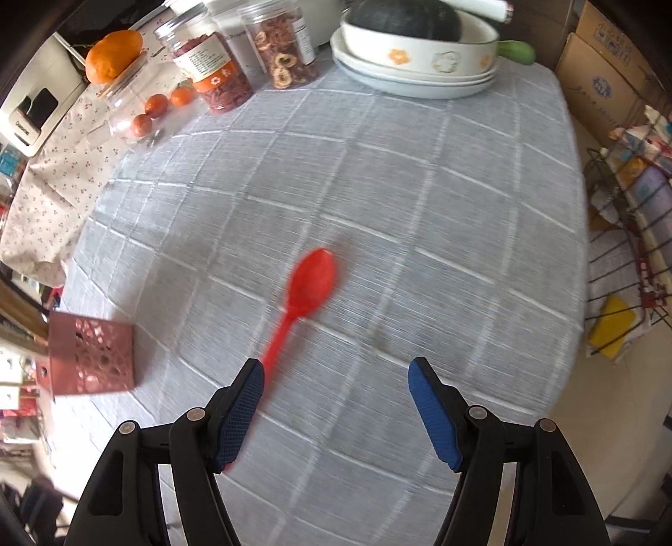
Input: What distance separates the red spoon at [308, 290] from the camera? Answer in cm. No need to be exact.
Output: 17 cm
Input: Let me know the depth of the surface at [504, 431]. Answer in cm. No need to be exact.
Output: 6 cm
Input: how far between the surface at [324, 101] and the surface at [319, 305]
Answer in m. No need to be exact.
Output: 0.20 m
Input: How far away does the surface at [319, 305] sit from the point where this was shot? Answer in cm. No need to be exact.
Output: 17 cm
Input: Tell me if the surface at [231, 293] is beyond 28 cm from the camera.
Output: No
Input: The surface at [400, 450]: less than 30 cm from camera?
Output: Yes
